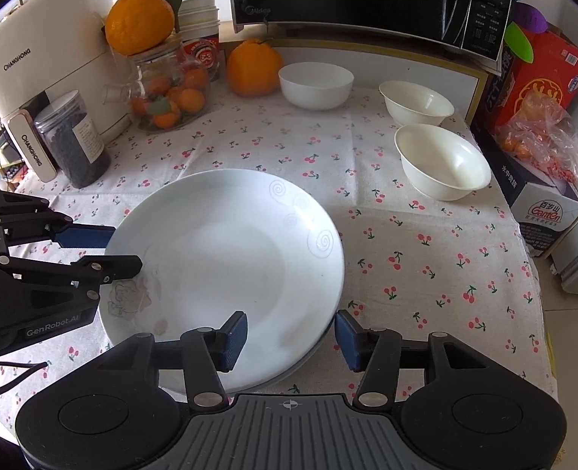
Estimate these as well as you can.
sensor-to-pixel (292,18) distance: 347mm
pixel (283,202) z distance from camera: 198mm
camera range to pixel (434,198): 275mm
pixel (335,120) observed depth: 370mm
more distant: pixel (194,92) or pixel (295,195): pixel (194,92)
